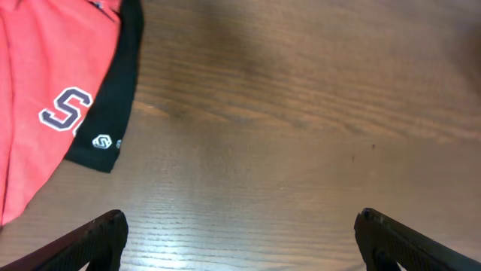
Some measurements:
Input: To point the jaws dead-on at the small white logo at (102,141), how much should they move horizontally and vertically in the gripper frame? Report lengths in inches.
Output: left: 6.1 inches and down: 2.1 inches
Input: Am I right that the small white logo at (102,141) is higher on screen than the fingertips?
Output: yes
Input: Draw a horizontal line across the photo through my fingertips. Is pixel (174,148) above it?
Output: yes
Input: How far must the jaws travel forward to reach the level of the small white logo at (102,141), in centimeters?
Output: 16.9 centimeters
